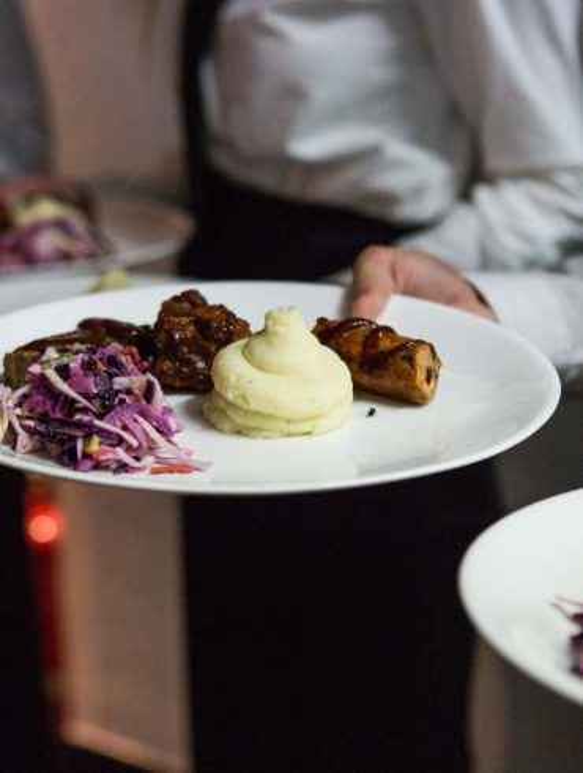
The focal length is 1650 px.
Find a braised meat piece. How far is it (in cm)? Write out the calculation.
Pixel: (383, 358)
Opposite edges: (317, 324), (435, 387)
Size in the image = sqrt((435 - 317)^2 + (387 - 324)^2) = 134 px
True size ≈ 6.5 cm
Depth = focal length * true size / size in the image = 1650 * 6.5 / 134 = 80.0 cm
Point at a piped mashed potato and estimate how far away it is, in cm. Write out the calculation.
Pixel: (279, 382)
Opposite edges: (208, 395), (349, 374)
Size in the image = sqrt((349 - 208)^2 + (395 - 374)^2) = 143 px
True size ≈ 6.6 cm
Depth = focal length * true size / size in the image = 1650 * 6.6 / 143 = 76.2 cm
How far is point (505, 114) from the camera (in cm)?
97.9
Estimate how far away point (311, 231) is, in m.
1.066
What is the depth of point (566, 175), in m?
0.985
